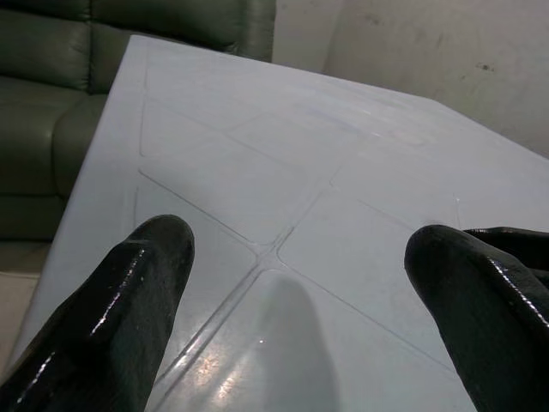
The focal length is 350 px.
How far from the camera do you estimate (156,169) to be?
234 millimetres

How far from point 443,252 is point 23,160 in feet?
3.23

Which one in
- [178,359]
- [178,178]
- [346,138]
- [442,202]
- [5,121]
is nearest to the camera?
[178,359]

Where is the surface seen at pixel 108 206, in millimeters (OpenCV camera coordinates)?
(-92, 1, 186)

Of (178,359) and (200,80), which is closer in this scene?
(178,359)

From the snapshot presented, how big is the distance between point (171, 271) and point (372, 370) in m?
0.10

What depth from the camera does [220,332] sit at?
13.5cm

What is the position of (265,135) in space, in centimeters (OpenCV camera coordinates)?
(-1.4, -7.0, 35.1)

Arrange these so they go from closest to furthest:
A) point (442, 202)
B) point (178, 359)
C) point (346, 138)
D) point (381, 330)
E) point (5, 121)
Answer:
point (178, 359) → point (381, 330) → point (442, 202) → point (346, 138) → point (5, 121)

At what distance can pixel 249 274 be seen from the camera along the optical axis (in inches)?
6.66

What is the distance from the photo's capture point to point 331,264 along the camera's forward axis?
192 millimetres

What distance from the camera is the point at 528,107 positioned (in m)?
0.86

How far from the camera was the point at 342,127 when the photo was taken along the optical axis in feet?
1.49

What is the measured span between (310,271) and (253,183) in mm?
94

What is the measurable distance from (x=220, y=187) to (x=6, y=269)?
97.4 cm

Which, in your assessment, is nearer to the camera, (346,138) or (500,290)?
(500,290)

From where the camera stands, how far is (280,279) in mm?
171

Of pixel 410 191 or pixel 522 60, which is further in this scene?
pixel 522 60

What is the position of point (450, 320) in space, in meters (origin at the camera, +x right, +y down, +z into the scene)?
(0.040, 0.027, 0.082)

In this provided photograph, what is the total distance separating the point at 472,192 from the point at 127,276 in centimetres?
37.0

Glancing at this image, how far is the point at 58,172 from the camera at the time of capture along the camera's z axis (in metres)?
0.85

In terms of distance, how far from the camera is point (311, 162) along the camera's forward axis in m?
0.32

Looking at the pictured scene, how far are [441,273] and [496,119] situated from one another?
102.2cm
